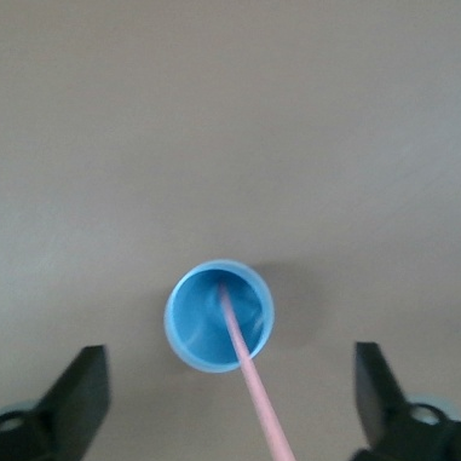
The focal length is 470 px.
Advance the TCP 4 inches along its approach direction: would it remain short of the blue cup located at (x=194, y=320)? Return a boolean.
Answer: True
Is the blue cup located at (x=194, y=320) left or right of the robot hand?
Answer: Left.
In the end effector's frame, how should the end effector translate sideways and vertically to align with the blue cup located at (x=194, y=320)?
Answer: Left by 1.7 inches, down by 3.0 inches.
